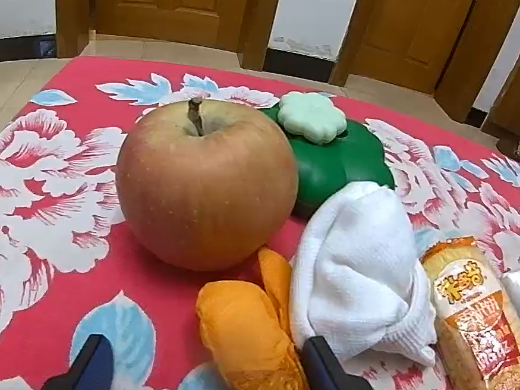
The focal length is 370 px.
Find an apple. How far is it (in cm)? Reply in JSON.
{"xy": [207, 175], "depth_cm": 11.3}
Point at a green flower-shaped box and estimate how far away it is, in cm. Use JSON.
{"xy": [356, 156], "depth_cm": 18.5}
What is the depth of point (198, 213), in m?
0.115
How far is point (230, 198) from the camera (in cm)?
11.5
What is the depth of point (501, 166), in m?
0.292
